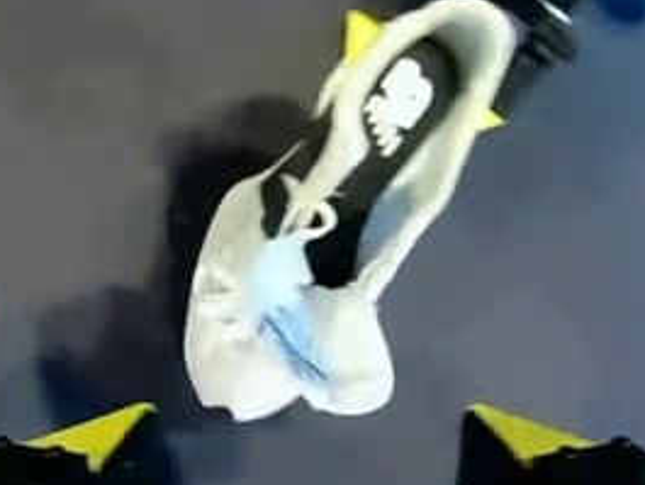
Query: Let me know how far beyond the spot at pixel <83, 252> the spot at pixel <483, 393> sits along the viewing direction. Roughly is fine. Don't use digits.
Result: six centimetres
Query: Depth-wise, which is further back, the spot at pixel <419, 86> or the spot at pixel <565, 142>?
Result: the spot at pixel <565, 142>
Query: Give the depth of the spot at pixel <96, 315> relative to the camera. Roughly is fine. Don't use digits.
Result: thirty-four centimetres
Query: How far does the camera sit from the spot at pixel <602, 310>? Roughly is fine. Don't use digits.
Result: forty centimetres
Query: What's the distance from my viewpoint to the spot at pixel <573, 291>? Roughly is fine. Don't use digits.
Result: thirty-nine centimetres
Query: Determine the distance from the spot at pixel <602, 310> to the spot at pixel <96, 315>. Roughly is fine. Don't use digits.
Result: forty-one centimetres
